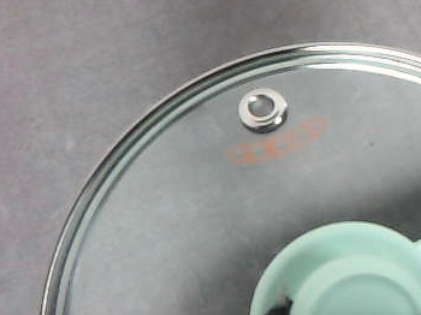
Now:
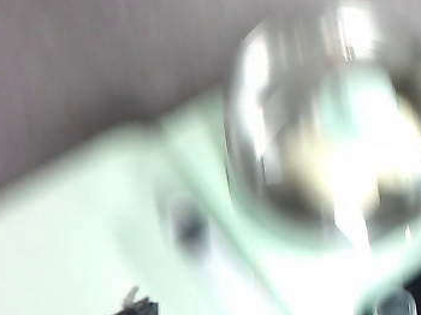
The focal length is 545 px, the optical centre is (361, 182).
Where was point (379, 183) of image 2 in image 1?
out of view
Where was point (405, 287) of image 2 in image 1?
out of view
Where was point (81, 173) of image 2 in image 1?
out of view
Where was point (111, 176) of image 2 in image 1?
out of view
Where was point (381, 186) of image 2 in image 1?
out of view
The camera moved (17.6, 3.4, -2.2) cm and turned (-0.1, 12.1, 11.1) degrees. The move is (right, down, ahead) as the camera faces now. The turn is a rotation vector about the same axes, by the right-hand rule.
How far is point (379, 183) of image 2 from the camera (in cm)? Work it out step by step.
Same point in image 1: out of view, so can't triangulate
Depth ≈ 34.7 cm
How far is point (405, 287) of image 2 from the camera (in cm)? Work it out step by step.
Same point in image 1: out of view, so can't triangulate
Depth ≈ 39.8 cm
